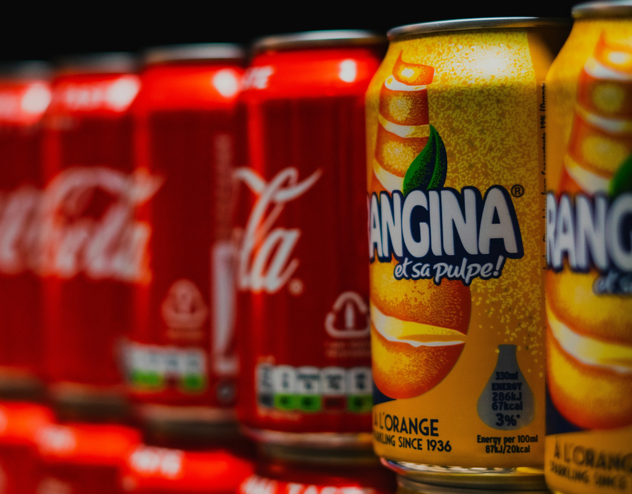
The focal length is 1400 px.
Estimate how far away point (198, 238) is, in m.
0.450
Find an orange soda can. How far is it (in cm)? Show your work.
Position in the image: (461, 252)
Endpoints: (457, 486), (461, 21)
Apparent size = √((461 − 457)² + (486 − 21)²) = 465 px
Physical size ≈ 11.9 cm
Depth = focal length × physical size ÷ apparent size = 1400 × 11.9 ÷ 465 = 35.8 cm
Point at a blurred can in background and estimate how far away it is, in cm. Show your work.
Position in the image: (303, 240)
Endpoints: (303, 445), (306, 34)
Apparent size = √((306 − 303)² + (445 − 34)²) = 411 px
Physical size ≈ 11.8 cm
Depth = focal length × physical size ÷ apparent size = 1400 × 11.8 ÷ 411 = 40.2 cm
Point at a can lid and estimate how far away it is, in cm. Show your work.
Position in the image: (474, 24)
Endpoints: (386, 33), (568, 19)
Apparent size = √((568 − 386)² + (33 − 19)²) = 183 px
Physical size ≈ 4.7 cm
Depth = focal length × physical size ÷ apparent size = 1400 × 4.7 ÷ 183 = 36.0 cm
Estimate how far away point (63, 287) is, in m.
0.509
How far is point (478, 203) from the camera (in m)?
0.354
